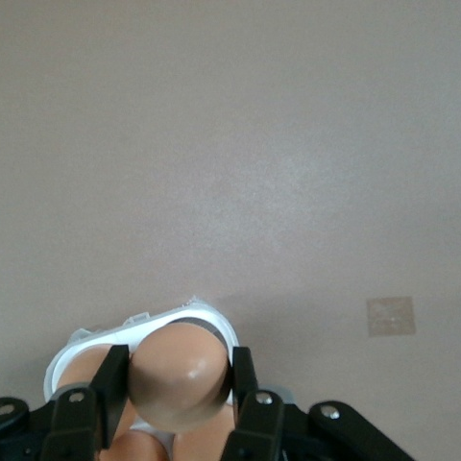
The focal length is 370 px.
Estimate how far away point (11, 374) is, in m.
0.225
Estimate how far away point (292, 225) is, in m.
0.237
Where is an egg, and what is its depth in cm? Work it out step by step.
Pixel: (178, 370)
Endpoints: (178, 323), (178, 432)
Span in pixels = 432 - 323 = 109 px
Physical span ≈ 4.0 cm
Depth = focal length * physical span / span in pixels = 370 * 4.0 / 109 = 13.6 cm
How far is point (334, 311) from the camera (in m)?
0.230
